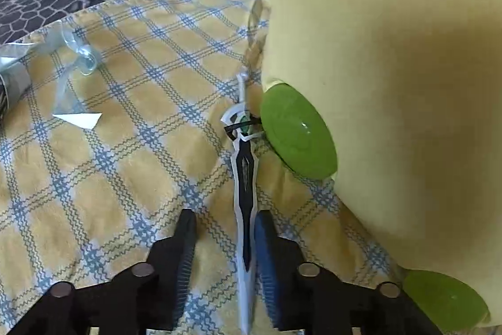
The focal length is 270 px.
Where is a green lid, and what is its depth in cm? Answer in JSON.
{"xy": [296, 130], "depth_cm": 12.8}
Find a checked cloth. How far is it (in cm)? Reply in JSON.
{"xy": [132, 168], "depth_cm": 14.0}
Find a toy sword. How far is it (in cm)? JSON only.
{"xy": [238, 120], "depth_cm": 15.9}
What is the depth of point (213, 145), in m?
0.152
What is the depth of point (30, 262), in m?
0.101
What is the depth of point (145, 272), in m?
0.077
